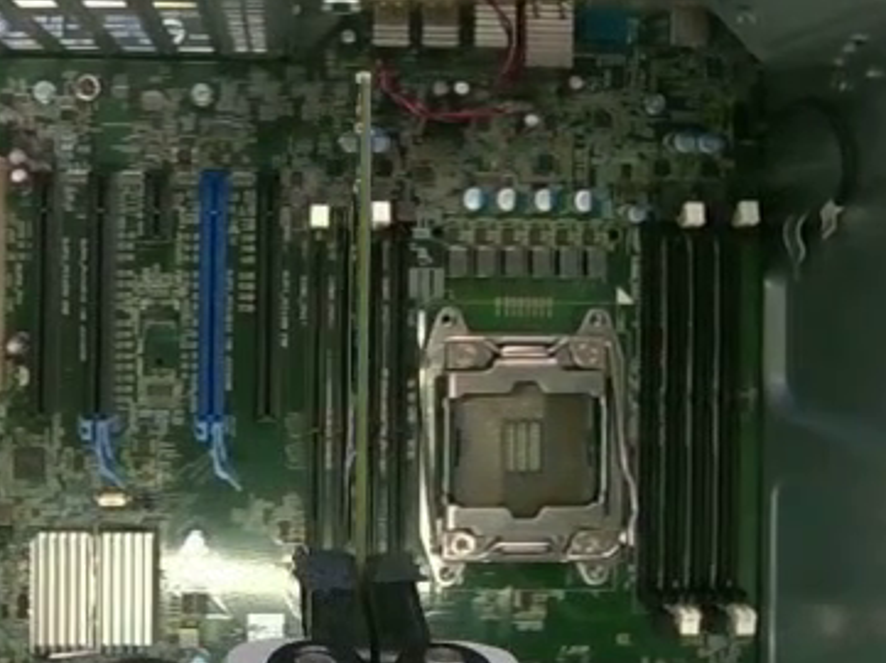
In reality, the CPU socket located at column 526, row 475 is 7.6 cm wide.
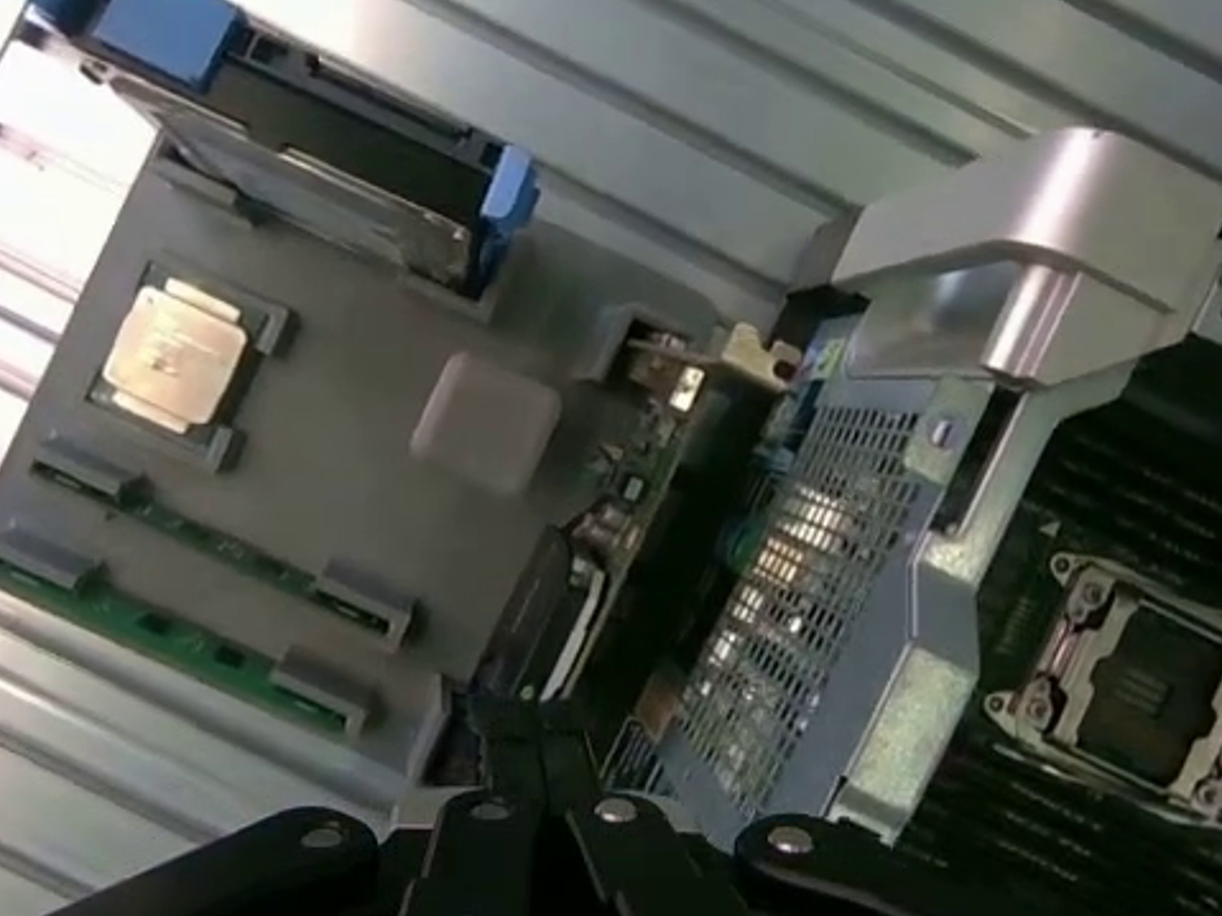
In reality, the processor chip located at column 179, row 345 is 4.3 cm wide.
